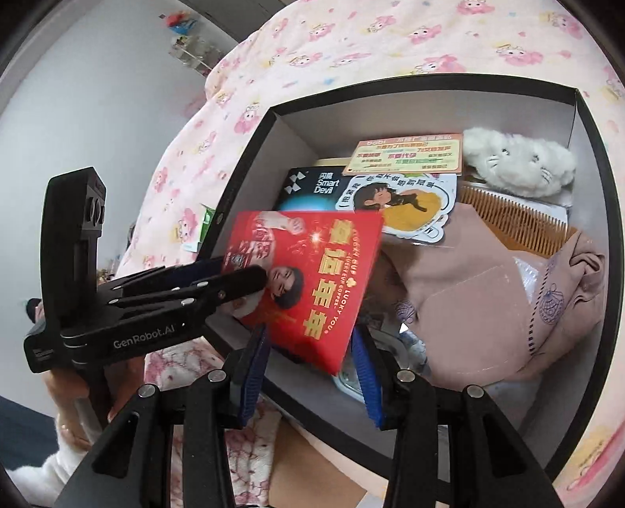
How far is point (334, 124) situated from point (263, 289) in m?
0.180

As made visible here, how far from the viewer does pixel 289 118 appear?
0.240 metres

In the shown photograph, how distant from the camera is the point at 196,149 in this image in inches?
24.89

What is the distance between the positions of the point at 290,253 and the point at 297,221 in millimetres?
22

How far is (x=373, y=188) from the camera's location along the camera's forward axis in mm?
188

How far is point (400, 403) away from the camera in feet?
0.203

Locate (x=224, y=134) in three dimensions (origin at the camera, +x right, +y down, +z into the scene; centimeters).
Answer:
(-20.5, -28.4, 49.9)

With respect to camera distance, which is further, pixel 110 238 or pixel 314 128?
pixel 110 238

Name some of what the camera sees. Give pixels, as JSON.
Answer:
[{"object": "clear wall shelf", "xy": [190, 52]}]

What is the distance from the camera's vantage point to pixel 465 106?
5.15 inches

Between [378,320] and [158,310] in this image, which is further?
[378,320]

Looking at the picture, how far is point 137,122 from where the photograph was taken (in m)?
1.506

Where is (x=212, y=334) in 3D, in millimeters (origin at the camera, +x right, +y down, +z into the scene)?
(-84, 67, 183)

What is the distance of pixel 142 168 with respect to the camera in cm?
166.9

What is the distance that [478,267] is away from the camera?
11.6 centimetres

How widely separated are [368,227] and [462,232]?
6.2 centimetres

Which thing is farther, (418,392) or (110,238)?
(110,238)

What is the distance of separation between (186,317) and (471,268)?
0.154 metres
